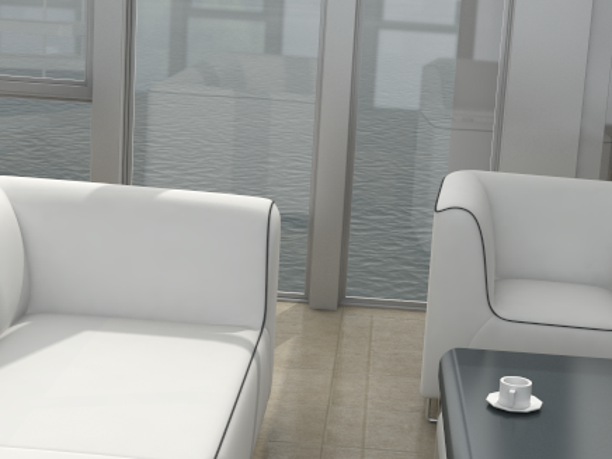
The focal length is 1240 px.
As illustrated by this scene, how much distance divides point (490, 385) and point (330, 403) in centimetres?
102

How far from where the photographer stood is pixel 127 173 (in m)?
5.15

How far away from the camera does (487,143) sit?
503 centimetres

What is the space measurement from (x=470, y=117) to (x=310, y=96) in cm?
65

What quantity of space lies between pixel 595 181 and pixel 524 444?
5.71ft

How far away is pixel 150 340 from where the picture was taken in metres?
3.33

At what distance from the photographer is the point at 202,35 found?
5017 mm

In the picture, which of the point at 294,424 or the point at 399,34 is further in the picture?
the point at 399,34

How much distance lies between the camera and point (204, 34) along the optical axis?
5016mm

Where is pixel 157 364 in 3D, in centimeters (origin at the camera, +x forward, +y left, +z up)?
(315, 37, -34)

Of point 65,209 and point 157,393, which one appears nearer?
point 157,393

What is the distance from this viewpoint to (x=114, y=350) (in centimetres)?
323

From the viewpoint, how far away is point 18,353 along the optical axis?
10.4ft

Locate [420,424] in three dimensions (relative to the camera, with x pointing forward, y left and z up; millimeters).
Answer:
(3899, -359, -611)

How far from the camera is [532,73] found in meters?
4.84

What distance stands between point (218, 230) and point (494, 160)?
71.0 inches

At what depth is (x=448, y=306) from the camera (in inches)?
150

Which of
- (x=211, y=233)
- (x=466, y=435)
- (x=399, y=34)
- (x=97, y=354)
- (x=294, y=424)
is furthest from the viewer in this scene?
(x=399, y=34)

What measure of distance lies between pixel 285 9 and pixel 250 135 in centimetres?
53

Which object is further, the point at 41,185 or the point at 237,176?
the point at 237,176

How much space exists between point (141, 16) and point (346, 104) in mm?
904

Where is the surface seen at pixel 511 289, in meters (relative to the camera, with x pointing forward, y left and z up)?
(4.08, -0.68, -0.20)

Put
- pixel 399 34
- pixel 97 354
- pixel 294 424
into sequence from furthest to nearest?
pixel 399 34, pixel 294 424, pixel 97 354
